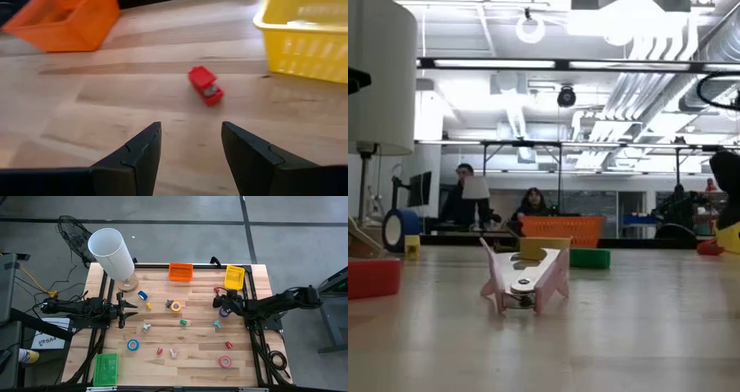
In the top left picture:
Tell me how much farther the gripper must advance to line up with the small red block-shaped stapler seen at (206, 85). No need to be exact. Answer: 4 cm
State whether the small red block-shaped stapler seen at (206, 85) appears left or right of the gripper. Answer: Right
